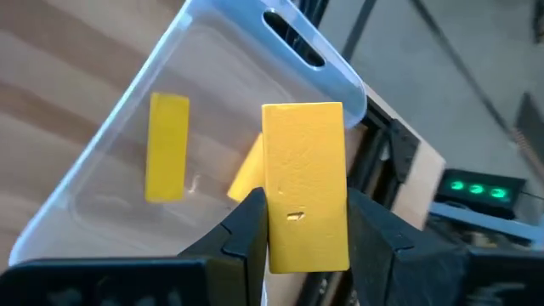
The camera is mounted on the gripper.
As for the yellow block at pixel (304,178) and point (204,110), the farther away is point (204,110).
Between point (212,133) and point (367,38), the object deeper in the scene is point (367,38).
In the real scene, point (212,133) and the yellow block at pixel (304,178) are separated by sixteen centimetres, point to point.
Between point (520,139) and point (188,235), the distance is three hundred twenty-two centimetres.
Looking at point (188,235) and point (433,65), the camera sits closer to point (188,235).
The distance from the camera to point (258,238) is seven centimetres.
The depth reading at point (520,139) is two hundred forty-eight centimetres.
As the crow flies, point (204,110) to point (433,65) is one hundred ninety-one centimetres.
